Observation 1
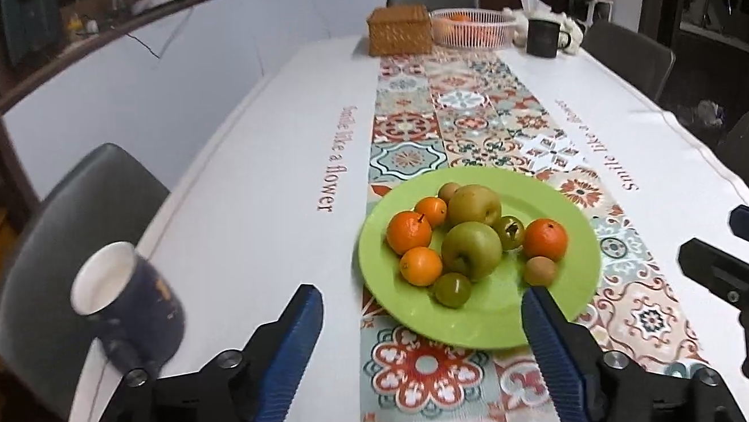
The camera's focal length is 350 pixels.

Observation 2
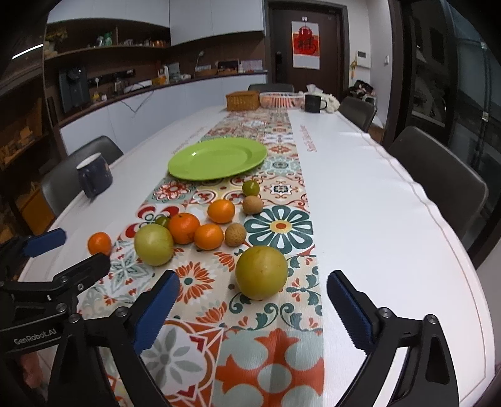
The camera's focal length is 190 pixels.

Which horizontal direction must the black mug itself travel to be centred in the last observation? Right
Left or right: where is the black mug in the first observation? Right
